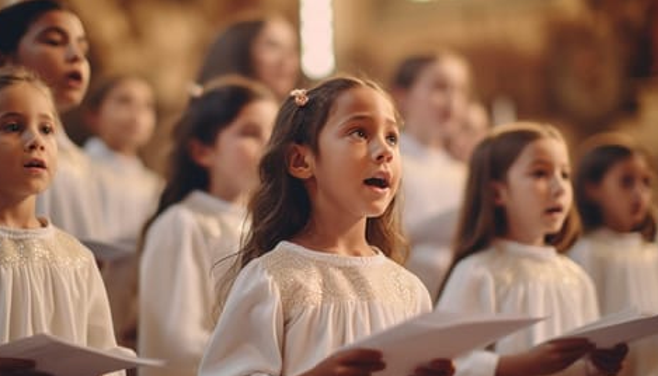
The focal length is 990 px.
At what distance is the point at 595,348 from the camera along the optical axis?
309 cm

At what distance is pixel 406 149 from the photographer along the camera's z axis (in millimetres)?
5693

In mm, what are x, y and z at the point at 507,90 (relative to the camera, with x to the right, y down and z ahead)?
(1965, -1075, 10942)

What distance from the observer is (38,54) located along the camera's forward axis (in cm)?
332

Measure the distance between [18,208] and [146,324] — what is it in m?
1.00

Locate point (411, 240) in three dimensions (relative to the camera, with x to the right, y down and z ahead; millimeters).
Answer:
(396, 252, 4747)

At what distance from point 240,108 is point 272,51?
1055 millimetres

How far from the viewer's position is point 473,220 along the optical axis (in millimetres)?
3619

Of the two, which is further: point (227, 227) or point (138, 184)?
point (138, 184)

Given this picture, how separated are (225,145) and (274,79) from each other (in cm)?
106

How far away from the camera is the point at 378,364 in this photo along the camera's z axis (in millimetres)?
2200

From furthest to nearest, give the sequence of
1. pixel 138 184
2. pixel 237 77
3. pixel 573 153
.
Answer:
pixel 573 153
pixel 138 184
pixel 237 77

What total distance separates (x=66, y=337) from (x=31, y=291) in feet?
0.51

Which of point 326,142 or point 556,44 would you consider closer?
point 326,142

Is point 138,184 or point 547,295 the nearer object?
point 547,295

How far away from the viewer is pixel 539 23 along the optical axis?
1079 cm

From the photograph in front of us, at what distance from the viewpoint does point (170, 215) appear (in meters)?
3.74

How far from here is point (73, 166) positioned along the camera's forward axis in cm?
425

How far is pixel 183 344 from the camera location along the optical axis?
138 inches

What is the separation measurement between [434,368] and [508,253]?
1.27 metres

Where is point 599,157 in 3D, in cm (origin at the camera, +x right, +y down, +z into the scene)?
(126, -14, 461)

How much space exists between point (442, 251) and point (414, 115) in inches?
46.9

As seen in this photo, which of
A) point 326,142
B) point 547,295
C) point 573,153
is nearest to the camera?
point 326,142
